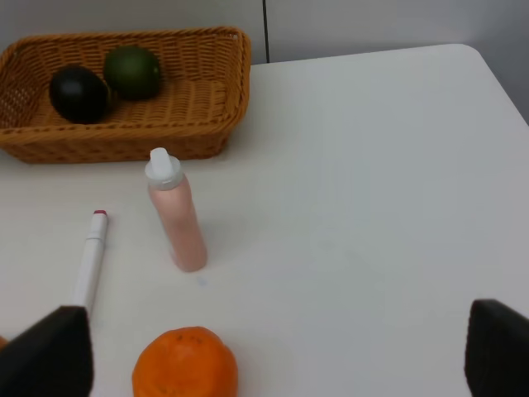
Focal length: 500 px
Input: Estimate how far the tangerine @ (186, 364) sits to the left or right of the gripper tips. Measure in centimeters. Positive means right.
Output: -5.6
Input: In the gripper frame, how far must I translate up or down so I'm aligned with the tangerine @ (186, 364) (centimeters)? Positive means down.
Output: 15.7
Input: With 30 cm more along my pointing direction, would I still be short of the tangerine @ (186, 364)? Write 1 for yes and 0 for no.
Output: 0
